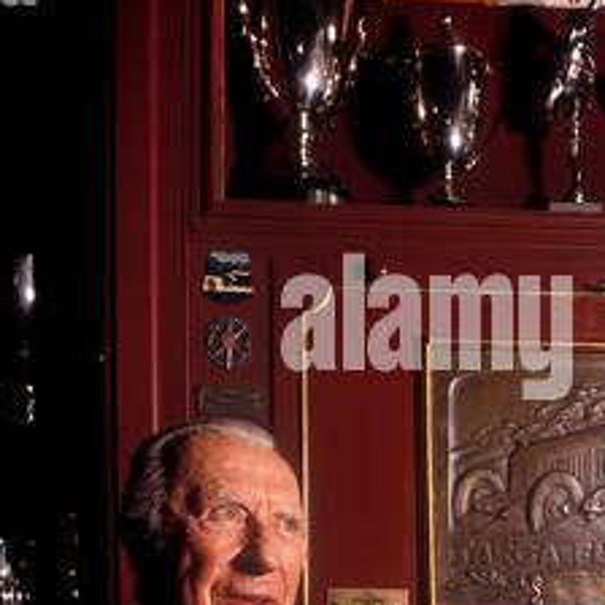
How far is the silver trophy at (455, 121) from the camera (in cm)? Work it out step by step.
Endpoints: (449, 14), (449, 204)
Actual span ≈ 23.7 cm
Span in pixels = 204 − 14 = 190 px
Focal length ≈ 2970 px
Depth = focal length × actual span ÷ span in pixels = 2970 × 23.7 ÷ 190 = 370.5 cm
